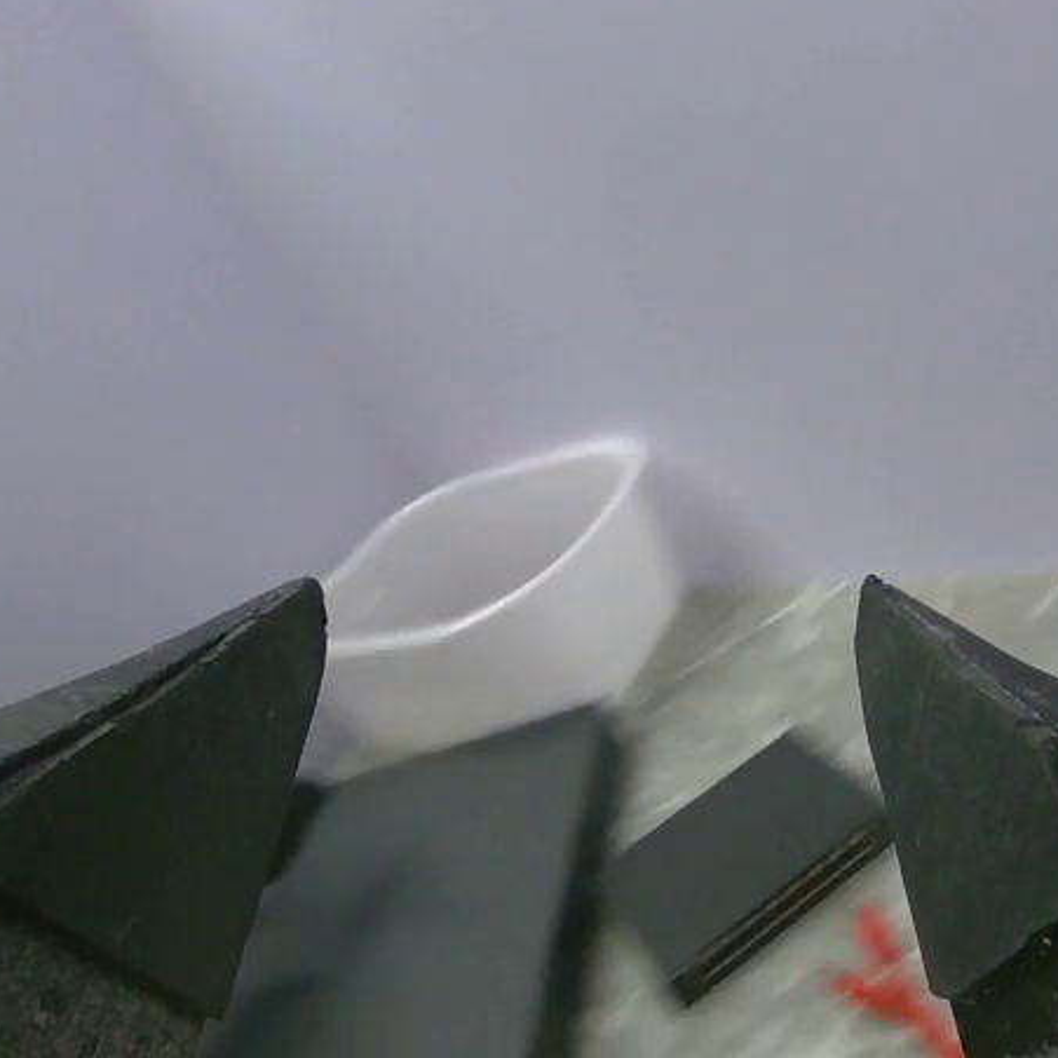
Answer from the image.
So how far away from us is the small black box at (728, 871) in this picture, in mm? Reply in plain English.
In this image, the depth of the small black box at (728, 871) is roughly 507 mm.
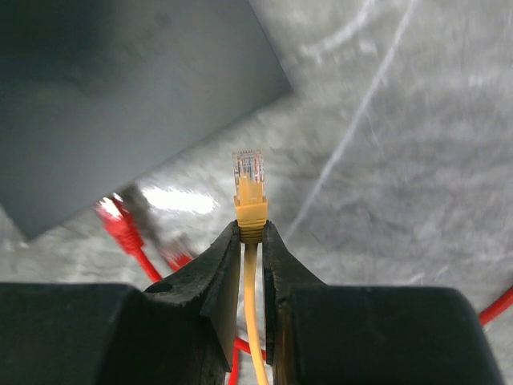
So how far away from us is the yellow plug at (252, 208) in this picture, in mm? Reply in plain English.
In this image, the depth of the yellow plug at (252, 208) is roughly 130 mm.
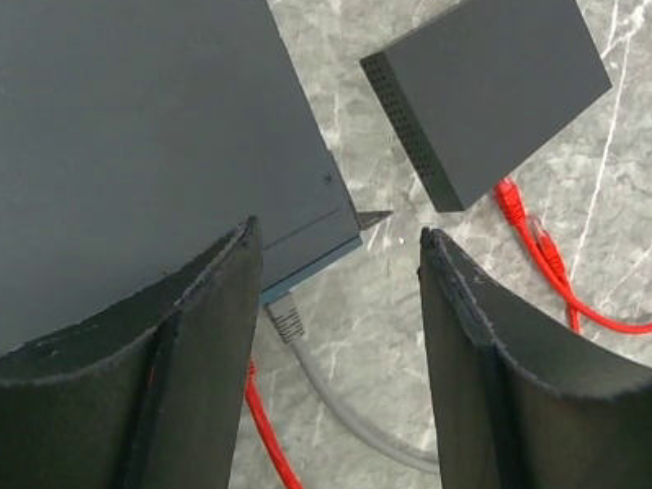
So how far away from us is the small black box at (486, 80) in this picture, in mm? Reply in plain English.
In this image, the depth of the small black box at (486, 80) is roughly 371 mm.
